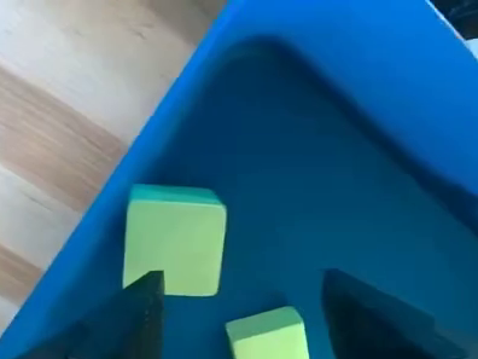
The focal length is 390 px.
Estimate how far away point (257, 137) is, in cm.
14.6
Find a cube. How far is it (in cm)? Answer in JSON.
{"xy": [174, 238], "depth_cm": 11.6}
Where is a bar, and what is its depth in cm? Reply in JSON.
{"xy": [273, 354], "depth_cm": 14.9}
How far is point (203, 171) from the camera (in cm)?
14.6
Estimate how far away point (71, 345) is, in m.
0.066
